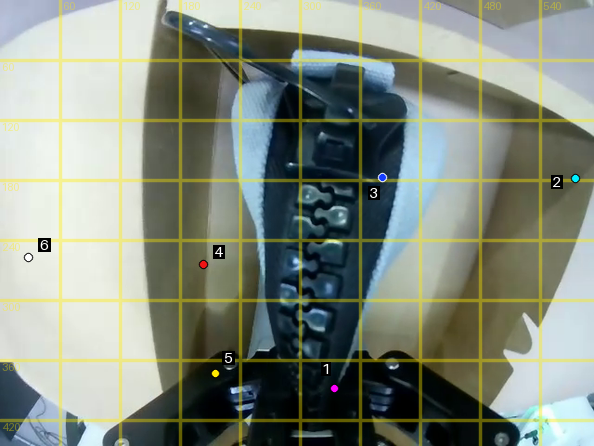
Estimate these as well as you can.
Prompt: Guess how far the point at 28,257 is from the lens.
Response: 139 mm

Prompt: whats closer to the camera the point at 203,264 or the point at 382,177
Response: the point at 382,177

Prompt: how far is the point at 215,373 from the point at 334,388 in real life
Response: 38 mm

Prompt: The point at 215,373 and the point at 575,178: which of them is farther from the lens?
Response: the point at 575,178

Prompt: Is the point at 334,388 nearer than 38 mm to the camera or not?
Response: no

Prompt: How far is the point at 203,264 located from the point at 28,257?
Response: 108 mm

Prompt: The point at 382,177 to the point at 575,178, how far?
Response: 129 mm

